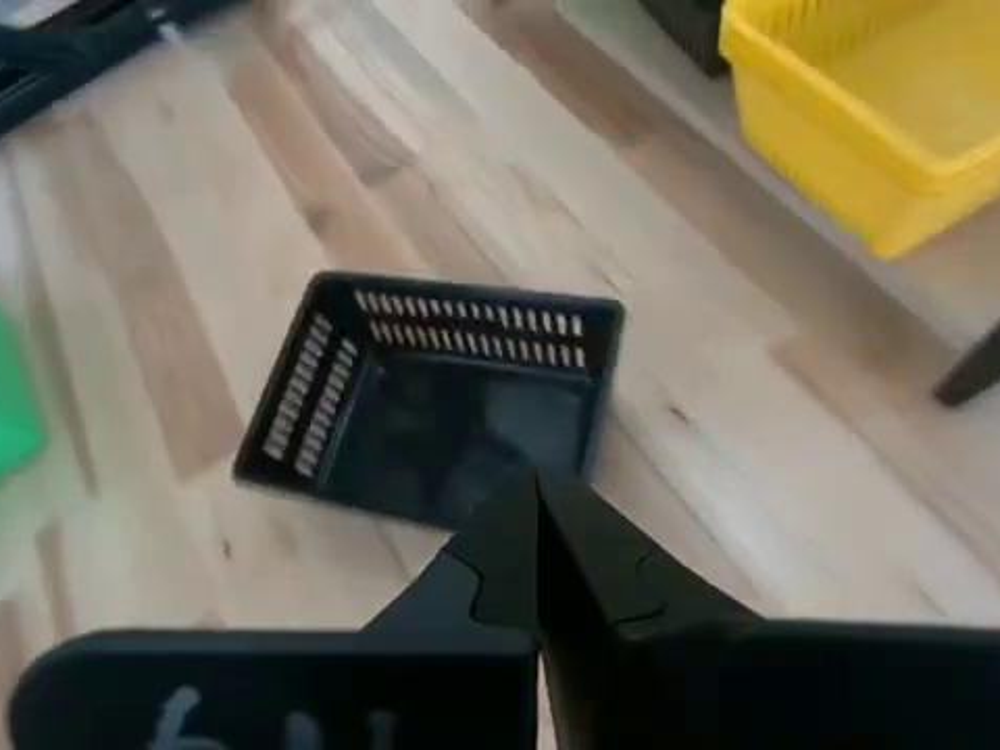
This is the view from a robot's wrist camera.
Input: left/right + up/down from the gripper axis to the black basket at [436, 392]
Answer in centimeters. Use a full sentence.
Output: Aligning the claw with the black basket at [436, 392] in the gripper's own frame takes 2.5cm left and 7.6cm down.
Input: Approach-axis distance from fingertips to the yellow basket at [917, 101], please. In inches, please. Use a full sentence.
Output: The forward offset of the yellow basket at [917, 101] from the gripper's fingertips along the gripper's pointing direction is 9.0in.
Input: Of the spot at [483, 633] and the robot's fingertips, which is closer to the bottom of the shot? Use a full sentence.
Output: The spot at [483, 633] is nearer the bottom of the shot than the robot's fingertips.
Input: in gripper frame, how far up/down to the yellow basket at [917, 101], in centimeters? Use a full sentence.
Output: The up/down offset of the yellow basket at [917, 101] from the tool axis, in the end effector's frame, is 6.7cm up.
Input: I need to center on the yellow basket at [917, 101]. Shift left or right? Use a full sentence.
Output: To reach the yellow basket at [917, 101], the hand has to go right.
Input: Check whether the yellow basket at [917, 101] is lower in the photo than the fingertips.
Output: No.
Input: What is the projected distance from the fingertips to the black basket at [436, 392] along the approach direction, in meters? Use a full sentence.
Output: Measured along the approach axis, the fingertips are short of the black basket at [436, 392] by 0.233m.
